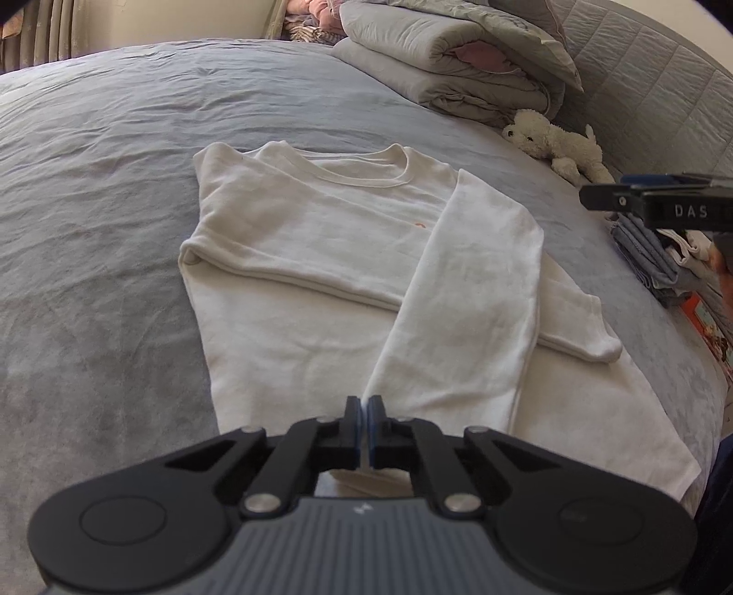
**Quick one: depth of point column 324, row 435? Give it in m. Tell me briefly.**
Estimated at 0.100 metres.

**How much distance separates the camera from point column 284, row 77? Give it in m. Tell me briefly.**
0.569 metres or so.

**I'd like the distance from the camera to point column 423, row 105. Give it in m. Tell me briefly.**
About 0.649 metres.

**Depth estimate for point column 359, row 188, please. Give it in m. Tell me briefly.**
It's about 0.306 metres away.

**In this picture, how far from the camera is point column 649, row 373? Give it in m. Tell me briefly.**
It's roughly 0.274 metres from the lens.

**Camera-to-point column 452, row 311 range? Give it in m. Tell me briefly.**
It's 0.210 metres away.

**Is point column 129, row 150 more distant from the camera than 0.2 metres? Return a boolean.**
True

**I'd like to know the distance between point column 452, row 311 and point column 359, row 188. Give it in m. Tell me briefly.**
About 0.164 metres.

